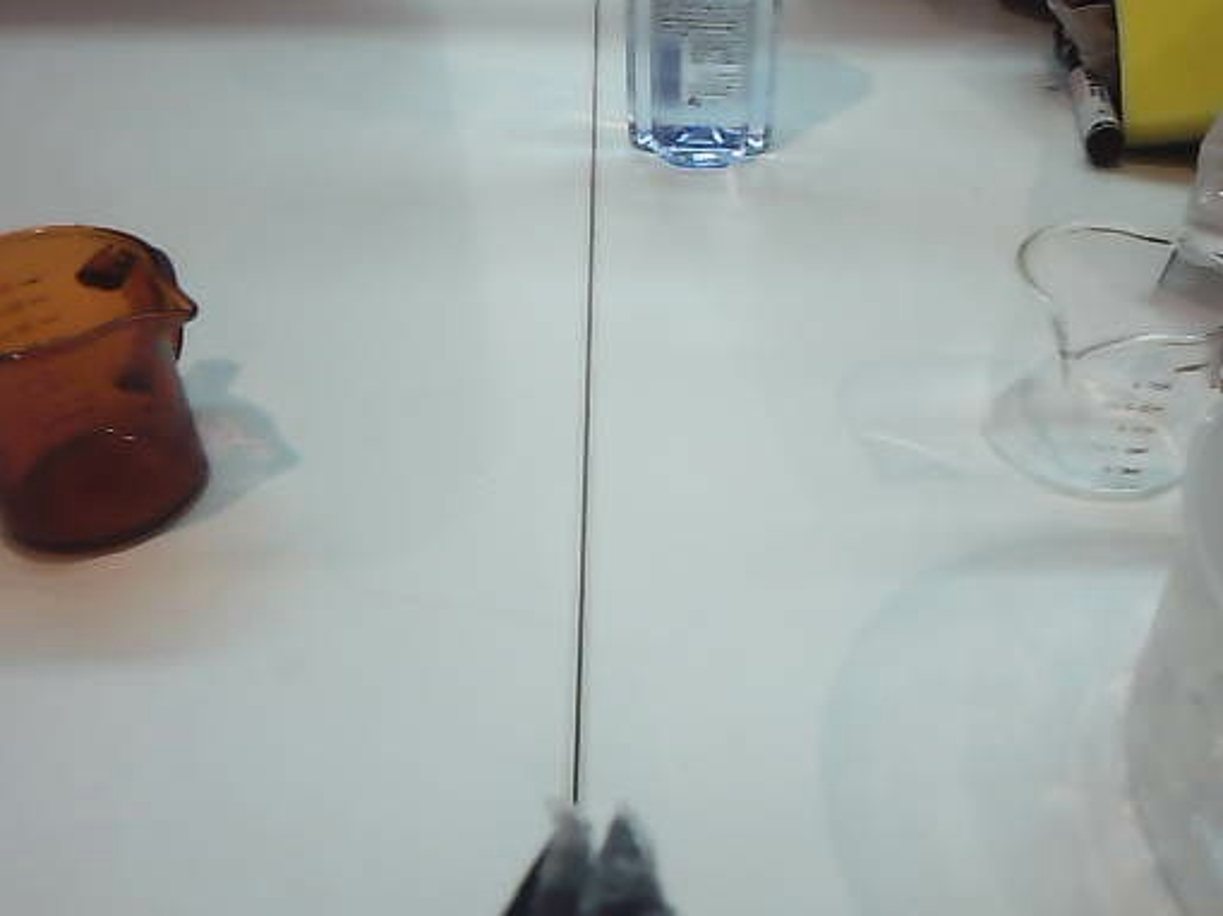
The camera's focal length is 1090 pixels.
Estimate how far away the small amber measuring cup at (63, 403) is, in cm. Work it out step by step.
True size ≈ 8.1 cm
Edge pixels: (50, 226), (74, 549)
Size in the image = √((74 - 50)² + (549 - 226)²) = 324 px
Distance from the camera = focal length × true size / size in the image = 1090 × 8.1 / 324 = 27.2 cm
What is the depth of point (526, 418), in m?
0.317
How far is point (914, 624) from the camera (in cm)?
26.1
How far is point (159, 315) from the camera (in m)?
0.253
